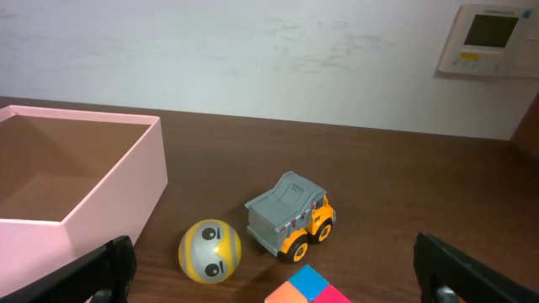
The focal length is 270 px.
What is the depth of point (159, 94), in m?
0.612
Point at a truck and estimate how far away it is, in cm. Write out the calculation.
Location: (292, 215)
Edges: (259, 242), (324, 190)
Size in the image = √((324 - 259)² + (242 - 190)²) = 83 px
Real size ≈ 8.6 cm
Depth = focal length · real size / size in the image = 270 · 8.6 / 83 = 28.0 cm
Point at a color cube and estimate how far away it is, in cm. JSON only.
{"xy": [306, 289], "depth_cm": 21.2}
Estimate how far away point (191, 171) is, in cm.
42.6
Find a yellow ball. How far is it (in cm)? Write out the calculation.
Location: (210, 245)
Edges: (178, 251), (241, 251)
Size in the image = 241 - 178 = 63 px
Real size ≈ 5.6 cm
Depth = focal length · real size / size in the image = 270 · 5.6 / 63 = 24.0 cm
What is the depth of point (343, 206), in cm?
38.1
